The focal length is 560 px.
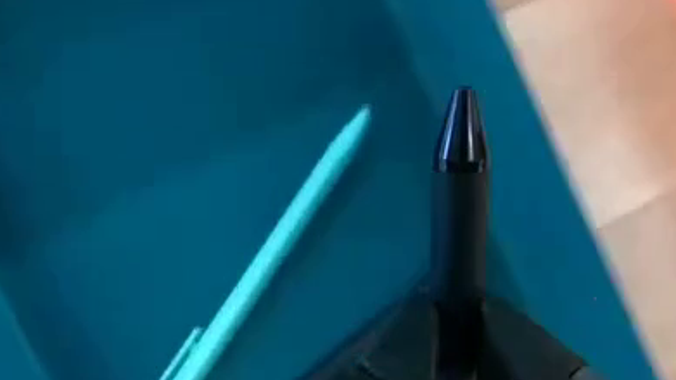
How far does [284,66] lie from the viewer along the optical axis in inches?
8.11

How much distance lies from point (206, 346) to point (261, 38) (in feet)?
0.360

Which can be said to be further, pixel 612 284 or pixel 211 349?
pixel 211 349

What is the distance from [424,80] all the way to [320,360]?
4.28 inches

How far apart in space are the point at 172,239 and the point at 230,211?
23mm

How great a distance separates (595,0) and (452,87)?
71 mm

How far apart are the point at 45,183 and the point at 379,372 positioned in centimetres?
17.4

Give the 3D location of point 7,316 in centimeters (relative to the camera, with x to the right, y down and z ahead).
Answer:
(-11.3, 4.4, 20.5)

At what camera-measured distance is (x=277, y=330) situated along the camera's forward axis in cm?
20.4

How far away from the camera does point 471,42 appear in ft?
0.518

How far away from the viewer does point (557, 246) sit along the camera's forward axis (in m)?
0.158

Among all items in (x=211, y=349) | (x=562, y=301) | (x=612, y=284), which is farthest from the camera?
(x=211, y=349)

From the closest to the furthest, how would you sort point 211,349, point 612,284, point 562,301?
point 612,284, point 562,301, point 211,349

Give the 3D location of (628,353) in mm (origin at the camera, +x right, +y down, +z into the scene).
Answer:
(81, 45, 145)

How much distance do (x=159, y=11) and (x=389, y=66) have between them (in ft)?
0.269

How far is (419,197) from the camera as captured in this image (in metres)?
0.204

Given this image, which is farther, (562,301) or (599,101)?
(599,101)

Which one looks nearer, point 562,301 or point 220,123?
point 562,301

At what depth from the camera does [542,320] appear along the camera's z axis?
196 mm

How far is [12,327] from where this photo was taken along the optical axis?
0.205 m

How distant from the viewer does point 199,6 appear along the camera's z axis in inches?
8.13

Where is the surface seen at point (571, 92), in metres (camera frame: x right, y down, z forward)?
(0.089, -0.037, 0.206)

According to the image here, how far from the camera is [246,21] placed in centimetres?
20.6
